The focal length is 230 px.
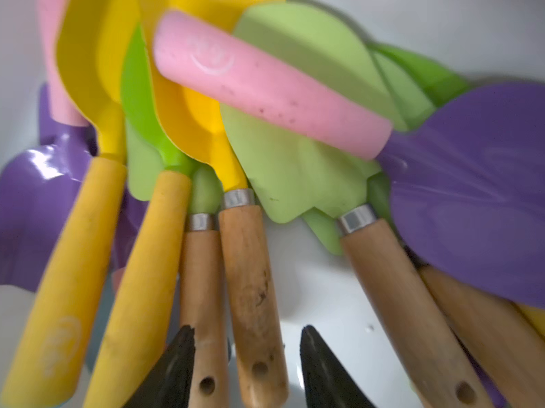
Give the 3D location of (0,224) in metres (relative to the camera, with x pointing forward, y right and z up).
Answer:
(0.109, -0.147, -0.010)

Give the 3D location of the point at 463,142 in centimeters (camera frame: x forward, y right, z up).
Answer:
(8.7, 6.6, 2.0)

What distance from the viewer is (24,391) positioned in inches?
2.94

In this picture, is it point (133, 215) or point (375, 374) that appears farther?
point (375, 374)

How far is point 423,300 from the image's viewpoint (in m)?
0.088

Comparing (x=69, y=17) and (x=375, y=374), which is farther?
(x=375, y=374)

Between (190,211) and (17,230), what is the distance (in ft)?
0.330

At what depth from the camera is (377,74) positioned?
0.092m

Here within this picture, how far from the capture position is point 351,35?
92 mm

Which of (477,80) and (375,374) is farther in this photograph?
(375,374)

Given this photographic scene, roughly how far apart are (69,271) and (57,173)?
54 mm

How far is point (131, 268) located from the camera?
0.278 feet

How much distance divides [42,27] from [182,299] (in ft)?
0.406

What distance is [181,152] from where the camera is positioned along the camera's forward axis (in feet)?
0.330

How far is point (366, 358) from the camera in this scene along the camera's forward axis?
132 mm

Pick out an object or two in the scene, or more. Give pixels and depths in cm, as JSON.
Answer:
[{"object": "yellow-bladed shovel", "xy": [247, 269], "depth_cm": 9.4}]

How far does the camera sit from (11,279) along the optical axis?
114mm

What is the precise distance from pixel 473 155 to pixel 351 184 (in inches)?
1.58
